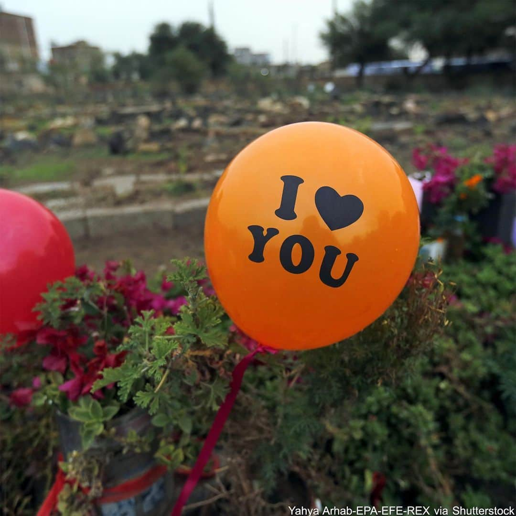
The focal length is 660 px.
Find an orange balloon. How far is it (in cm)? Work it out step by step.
Position in the image: (309, 234)
Endpoints: (262, 343), (356, 131)
Apparent size = sqrt((356 - 262)^2 + (343 - 131)^2) = 232 px
True size ≈ 25.5 cm
Distance = focal length * true size / apparent size = 660 * 25.5 / 232 = 72.5 cm
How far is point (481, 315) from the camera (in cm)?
106.3
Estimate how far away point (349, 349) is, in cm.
78.9
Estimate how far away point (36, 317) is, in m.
0.836
